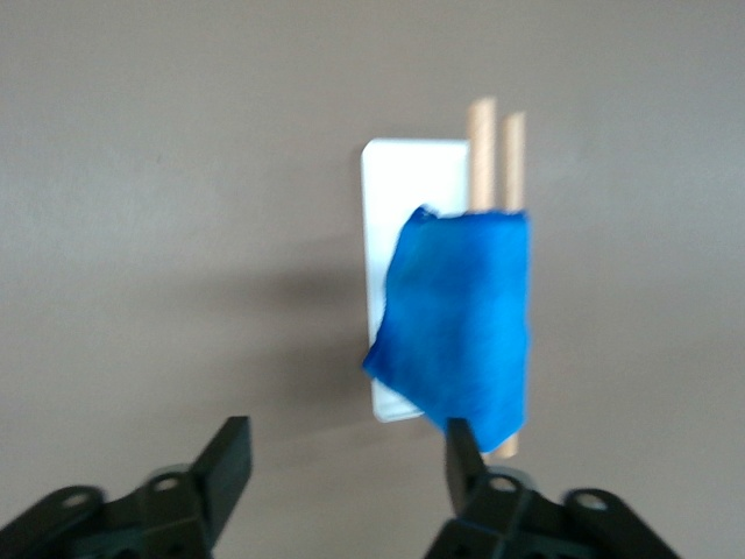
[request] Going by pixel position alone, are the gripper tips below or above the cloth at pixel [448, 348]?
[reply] below
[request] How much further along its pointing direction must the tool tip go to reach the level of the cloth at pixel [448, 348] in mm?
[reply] 134
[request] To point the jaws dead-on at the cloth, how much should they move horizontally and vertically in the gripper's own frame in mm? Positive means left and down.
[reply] [-58, -8]
